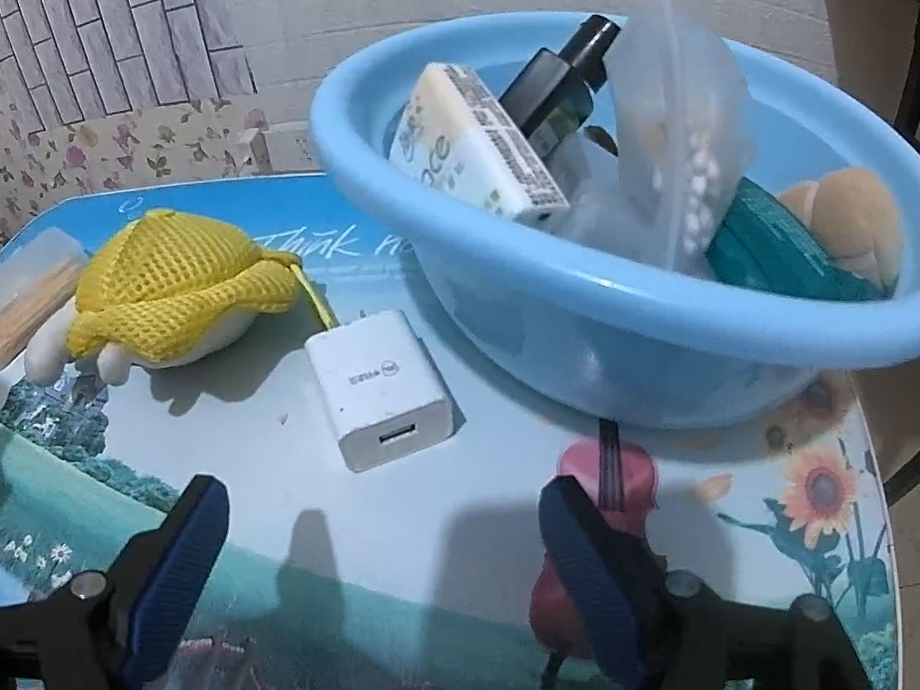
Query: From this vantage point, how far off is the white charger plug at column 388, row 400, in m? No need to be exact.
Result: 0.16m
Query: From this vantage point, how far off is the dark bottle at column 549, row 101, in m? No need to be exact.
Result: 0.17m
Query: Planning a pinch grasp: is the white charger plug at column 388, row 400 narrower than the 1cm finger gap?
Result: no
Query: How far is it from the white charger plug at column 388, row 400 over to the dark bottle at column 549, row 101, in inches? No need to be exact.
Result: 5in
